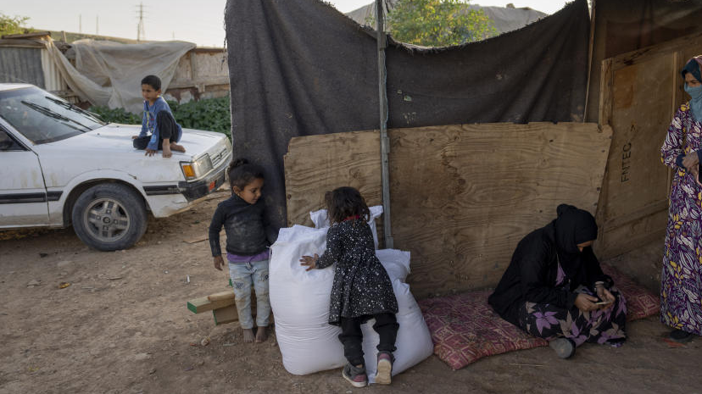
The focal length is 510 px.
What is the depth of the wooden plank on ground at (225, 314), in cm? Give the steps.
Endpoints: (213, 317), (237, 312)
True span ≈ 17.5 cm
Span in the image = √((237 − 213)² + (317 − 312)²) = 25 px
Depth = focal length × true span ÷ span in the image = 510 × 17.5 ÷ 25 = 357.0 cm
